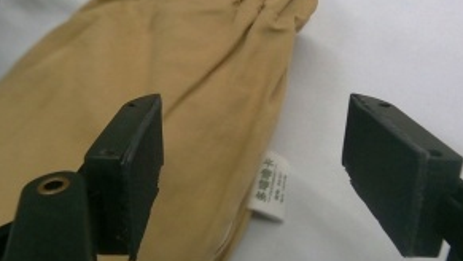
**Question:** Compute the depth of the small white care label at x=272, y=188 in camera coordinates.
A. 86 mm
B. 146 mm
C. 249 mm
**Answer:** B

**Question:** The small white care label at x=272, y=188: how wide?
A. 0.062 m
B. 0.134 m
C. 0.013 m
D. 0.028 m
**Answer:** C

